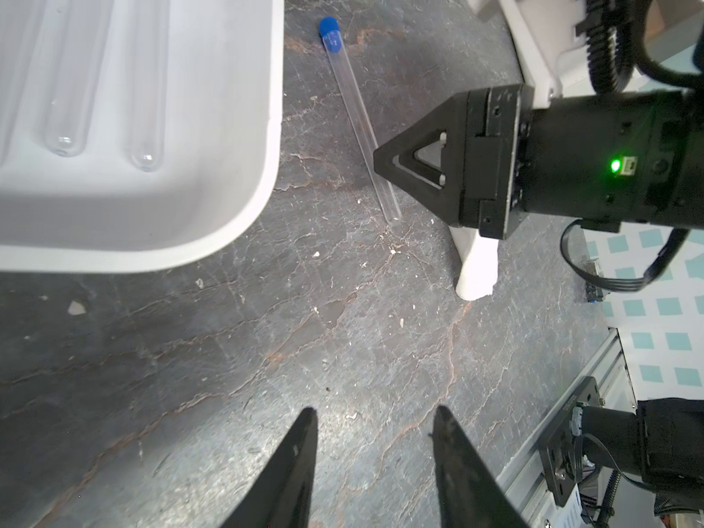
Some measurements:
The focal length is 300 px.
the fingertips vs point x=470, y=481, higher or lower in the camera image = higher
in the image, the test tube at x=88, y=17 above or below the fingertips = above
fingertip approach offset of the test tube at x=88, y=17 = 11 centimeters
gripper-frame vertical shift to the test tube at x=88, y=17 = 12 centimeters up
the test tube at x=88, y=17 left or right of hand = left
